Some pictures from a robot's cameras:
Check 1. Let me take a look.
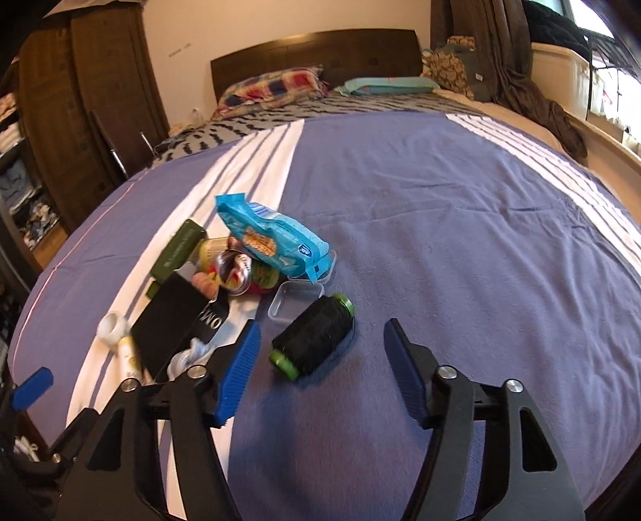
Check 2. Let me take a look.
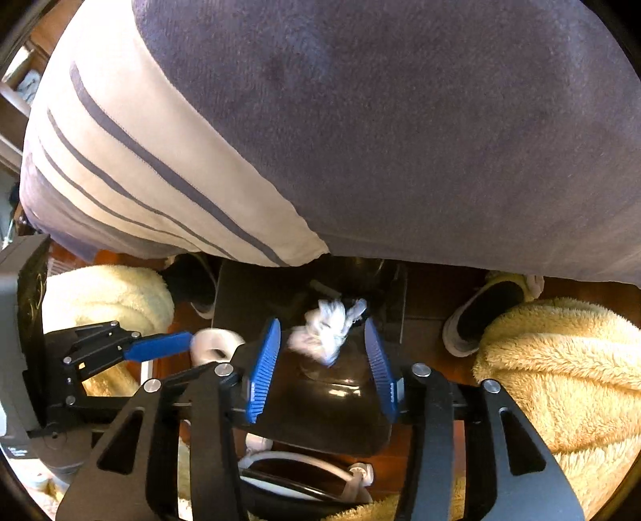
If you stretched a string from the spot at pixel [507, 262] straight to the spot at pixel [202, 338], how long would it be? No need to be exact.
23 cm

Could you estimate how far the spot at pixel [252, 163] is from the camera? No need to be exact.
9 cm

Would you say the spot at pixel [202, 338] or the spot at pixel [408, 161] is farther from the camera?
The spot at pixel [202, 338]

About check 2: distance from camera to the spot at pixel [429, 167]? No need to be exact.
7 cm

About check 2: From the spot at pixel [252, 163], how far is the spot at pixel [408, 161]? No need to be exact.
6 cm

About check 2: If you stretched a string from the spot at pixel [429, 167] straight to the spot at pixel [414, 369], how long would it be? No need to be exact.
7 cm

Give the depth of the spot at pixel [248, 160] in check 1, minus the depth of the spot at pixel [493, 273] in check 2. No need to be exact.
13 cm

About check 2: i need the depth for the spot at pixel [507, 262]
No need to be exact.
14 cm

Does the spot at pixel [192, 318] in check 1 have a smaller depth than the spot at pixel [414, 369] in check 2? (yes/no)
No

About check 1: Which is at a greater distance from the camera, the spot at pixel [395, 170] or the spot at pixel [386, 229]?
The spot at pixel [395, 170]

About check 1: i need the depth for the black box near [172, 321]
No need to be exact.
14 cm

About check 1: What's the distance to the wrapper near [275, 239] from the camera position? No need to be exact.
16 cm

